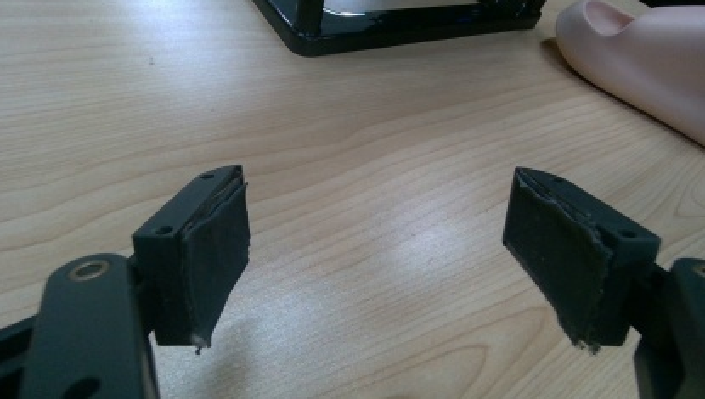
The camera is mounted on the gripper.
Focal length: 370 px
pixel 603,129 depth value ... 0.275 meters
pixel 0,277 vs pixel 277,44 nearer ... pixel 0,277
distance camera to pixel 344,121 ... 0.212 meters
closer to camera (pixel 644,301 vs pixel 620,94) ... pixel 644,301
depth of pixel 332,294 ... 0.148 meters
